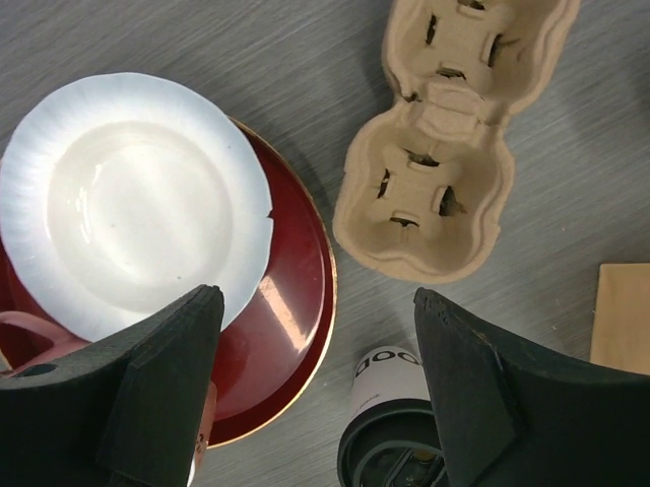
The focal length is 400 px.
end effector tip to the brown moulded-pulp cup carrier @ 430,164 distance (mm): 183
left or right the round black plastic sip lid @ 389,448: right
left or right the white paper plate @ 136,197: left
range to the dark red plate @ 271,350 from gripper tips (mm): 221
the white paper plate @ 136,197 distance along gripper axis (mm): 152
